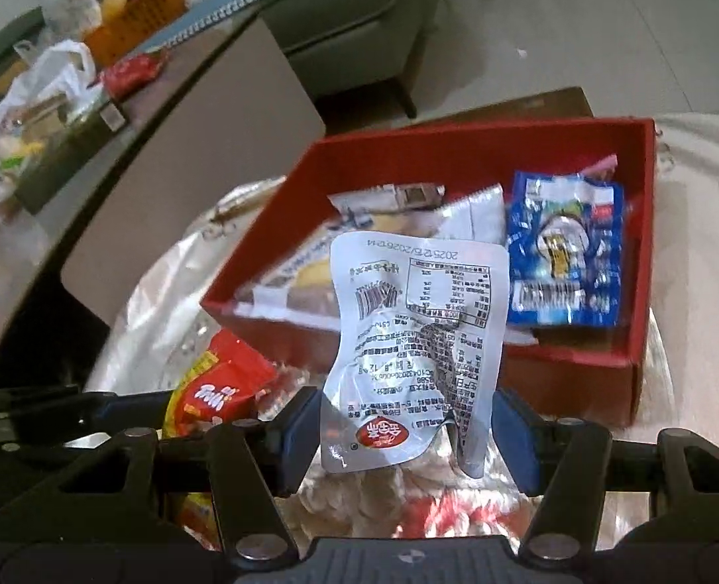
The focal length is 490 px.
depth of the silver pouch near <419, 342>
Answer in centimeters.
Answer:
Roughly 14.1 cm.
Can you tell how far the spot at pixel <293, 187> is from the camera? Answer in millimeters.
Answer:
402 mm from the camera.
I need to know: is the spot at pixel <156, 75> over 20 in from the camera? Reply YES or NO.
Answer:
YES
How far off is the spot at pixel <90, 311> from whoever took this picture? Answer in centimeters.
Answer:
Approximately 47.3 cm.
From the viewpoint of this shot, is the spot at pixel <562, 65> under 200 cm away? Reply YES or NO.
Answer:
YES
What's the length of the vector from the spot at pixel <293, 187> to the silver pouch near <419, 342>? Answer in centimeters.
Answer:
~28.9 cm
